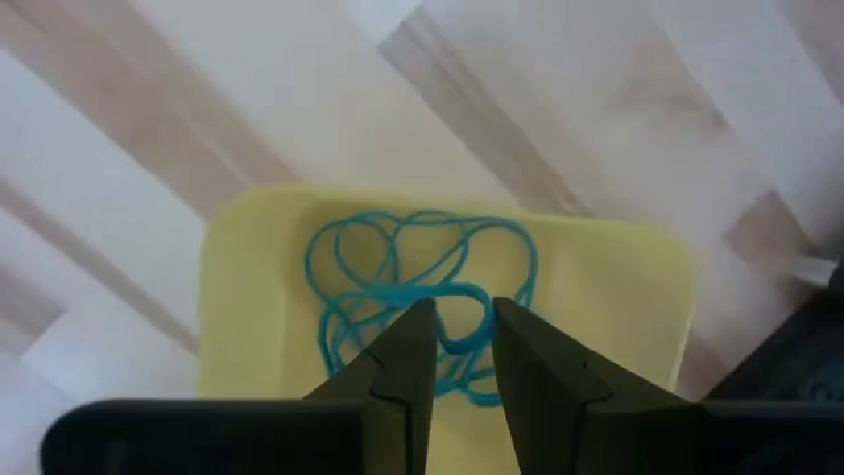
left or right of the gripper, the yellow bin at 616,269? right
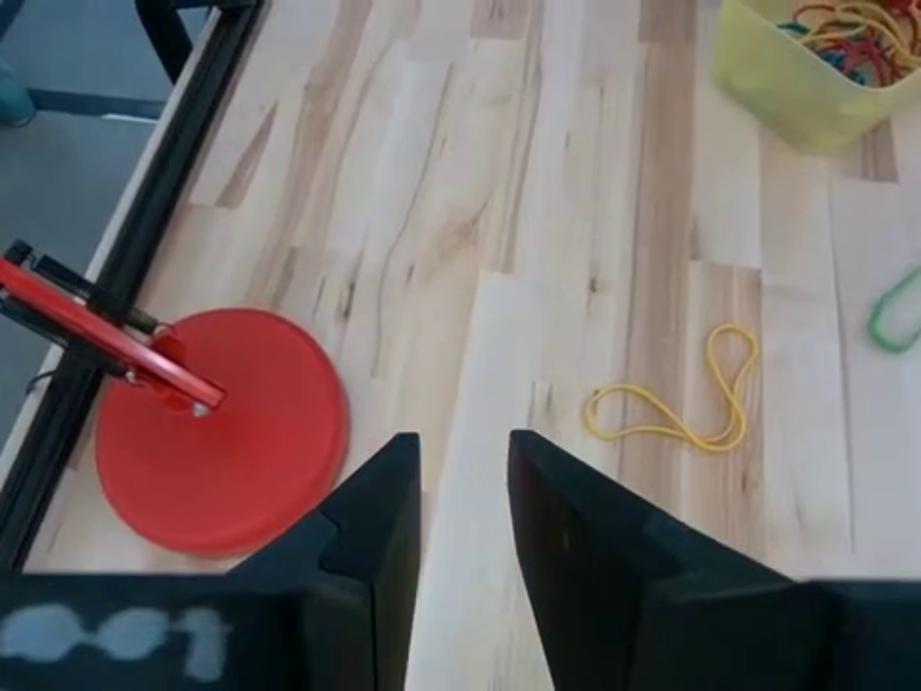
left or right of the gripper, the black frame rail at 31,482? left
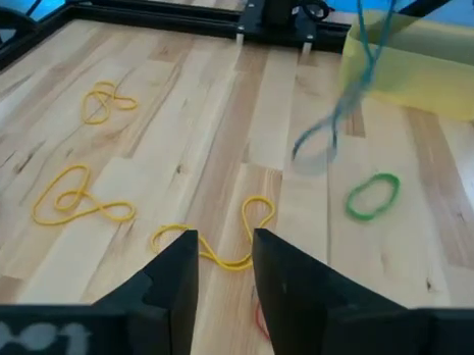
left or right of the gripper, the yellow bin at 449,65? right
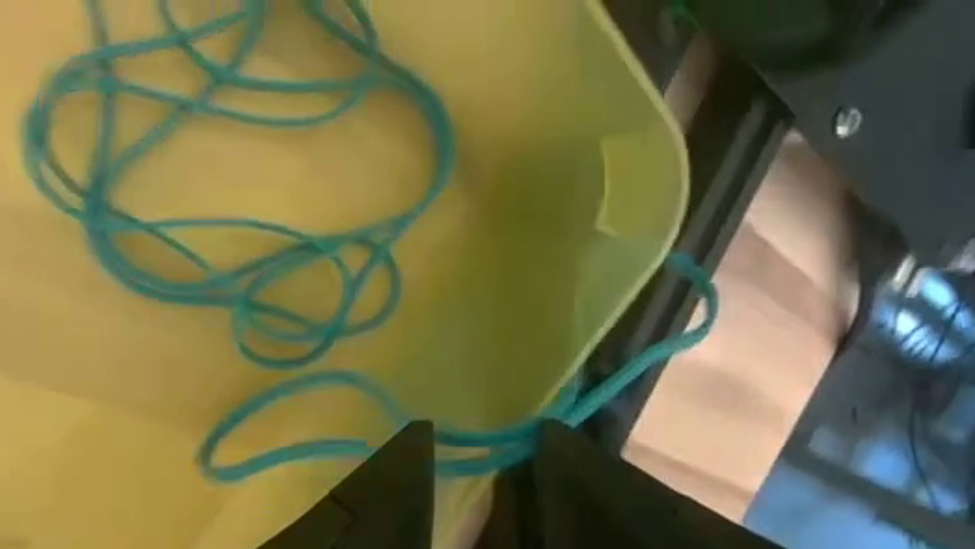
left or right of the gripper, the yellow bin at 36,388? left
